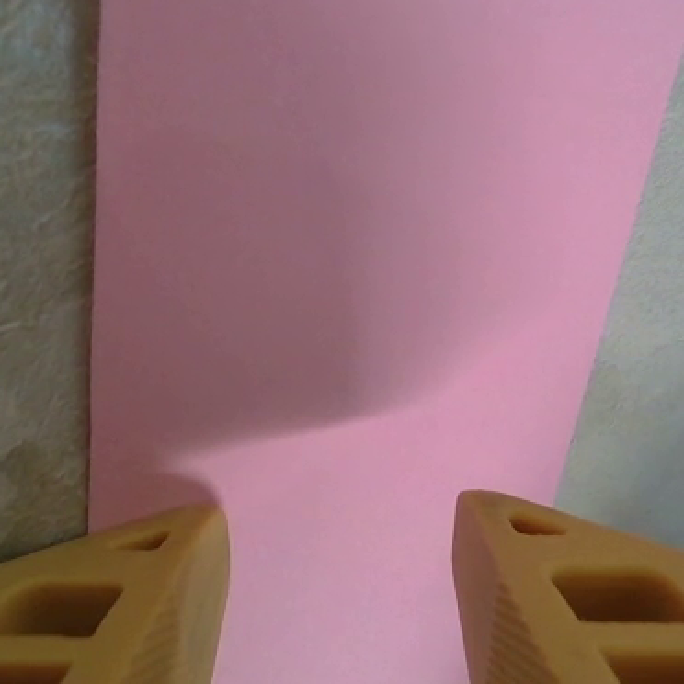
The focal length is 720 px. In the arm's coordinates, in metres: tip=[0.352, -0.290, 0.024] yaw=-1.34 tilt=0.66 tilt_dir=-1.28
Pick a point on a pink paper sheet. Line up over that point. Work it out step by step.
Pink paper sheet: at (394, 43)
Going straight down, the gripper lands at: (293, 491)
Offset right in the picture ~ 0.014 m
Offset up in the picture ~ 0.058 m
Picture right, in the arm's axes = (cos(yaw), sin(yaw)) = (cos(-1.34), sin(-1.34)) = (0.229, -0.973)
Picture up, in the arm's axes = (-sin(yaw), cos(yaw)) = (0.973, 0.229)
Move = offset right * picture right + offset up * picture up = 0.014 * (0.229, -0.973) + 0.058 * (0.973, 0.229) = (0.060, 0.000) m
New position = tip + move = (0.352, -0.290) + (0.060, 0.000) = (0.412, -0.290) m
Length of the move = sqrt(0.060**2 + 0.000**2) = 0.060 m
Lined up already (within 0.02 m)? 0.060 >= 0.02, so no
